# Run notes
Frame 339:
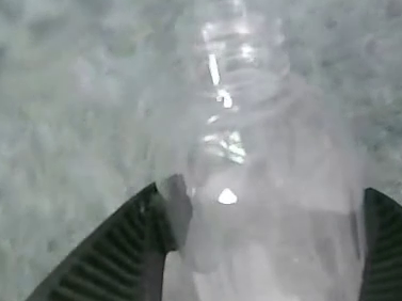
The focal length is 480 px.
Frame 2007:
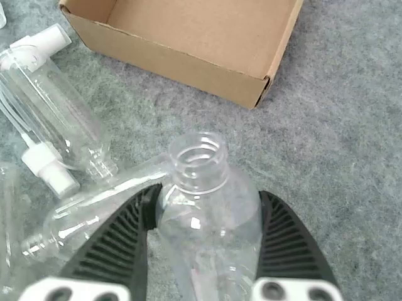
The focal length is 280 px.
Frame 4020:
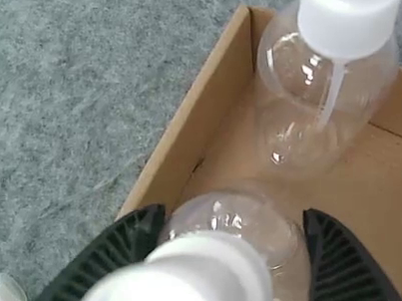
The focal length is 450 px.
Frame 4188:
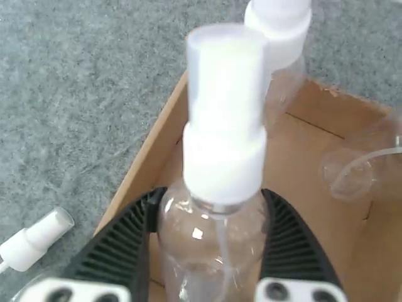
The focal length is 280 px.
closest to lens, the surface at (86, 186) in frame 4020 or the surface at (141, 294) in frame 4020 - The surface at (141, 294) in frame 4020
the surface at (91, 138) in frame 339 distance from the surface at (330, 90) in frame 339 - 8 cm
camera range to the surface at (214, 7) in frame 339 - 14 cm
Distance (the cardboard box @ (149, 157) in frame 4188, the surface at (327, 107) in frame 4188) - 13 cm
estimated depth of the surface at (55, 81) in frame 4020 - 25 cm
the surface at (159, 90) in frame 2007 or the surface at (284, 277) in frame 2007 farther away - The surface at (159, 90) in frame 2007
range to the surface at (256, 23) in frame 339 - 14 cm
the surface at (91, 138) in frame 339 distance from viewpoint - 16 cm
